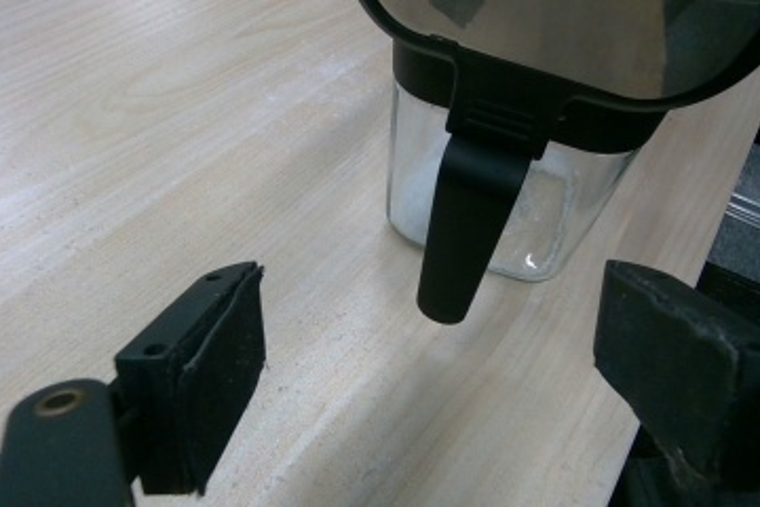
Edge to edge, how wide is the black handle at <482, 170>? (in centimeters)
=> 1.7 centimetres
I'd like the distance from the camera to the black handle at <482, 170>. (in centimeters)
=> The camera is 9.9 centimetres from the black handle at <482, 170>.
